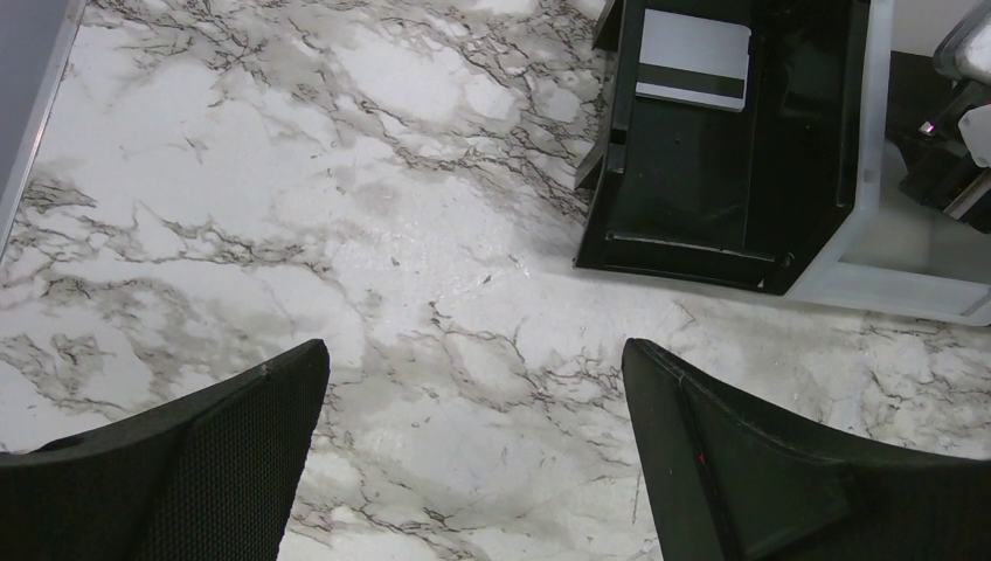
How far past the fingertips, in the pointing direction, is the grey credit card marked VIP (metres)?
0.220

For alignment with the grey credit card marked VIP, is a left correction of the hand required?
no

